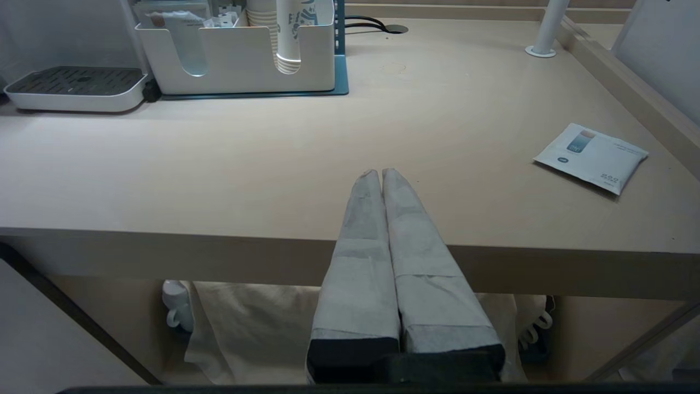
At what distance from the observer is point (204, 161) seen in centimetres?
45.0

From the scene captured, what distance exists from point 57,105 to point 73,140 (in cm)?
9.3

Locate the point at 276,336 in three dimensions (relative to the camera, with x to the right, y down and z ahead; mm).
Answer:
(-149, 275, 728)

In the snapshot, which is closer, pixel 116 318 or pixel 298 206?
pixel 298 206

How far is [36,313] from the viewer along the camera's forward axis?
19.49 inches

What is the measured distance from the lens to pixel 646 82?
56.4cm

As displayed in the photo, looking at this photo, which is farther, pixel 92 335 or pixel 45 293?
pixel 92 335

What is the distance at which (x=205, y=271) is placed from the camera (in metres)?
0.412

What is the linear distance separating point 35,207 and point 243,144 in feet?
0.776

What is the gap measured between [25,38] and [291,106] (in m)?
0.421

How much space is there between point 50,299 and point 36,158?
18.5cm

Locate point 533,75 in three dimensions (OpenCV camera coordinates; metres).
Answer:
(0.323, -0.221, 0.624)

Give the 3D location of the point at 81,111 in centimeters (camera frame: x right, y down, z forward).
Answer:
(-39.9, -13.4, 53.0)

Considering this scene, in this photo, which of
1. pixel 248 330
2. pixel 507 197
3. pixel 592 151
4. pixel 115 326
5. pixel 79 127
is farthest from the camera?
pixel 248 330

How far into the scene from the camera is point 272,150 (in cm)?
46.5

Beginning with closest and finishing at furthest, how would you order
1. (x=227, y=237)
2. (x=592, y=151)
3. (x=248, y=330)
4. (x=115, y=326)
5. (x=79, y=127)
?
(x=227, y=237)
(x=592, y=151)
(x=79, y=127)
(x=115, y=326)
(x=248, y=330)

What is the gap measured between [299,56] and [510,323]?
0.590m

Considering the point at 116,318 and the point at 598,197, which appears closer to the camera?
the point at 598,197

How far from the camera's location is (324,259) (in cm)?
37.8

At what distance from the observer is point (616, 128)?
50.3cm

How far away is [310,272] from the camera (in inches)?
15.74

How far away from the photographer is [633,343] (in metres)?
0.520

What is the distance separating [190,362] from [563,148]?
2.595 feet
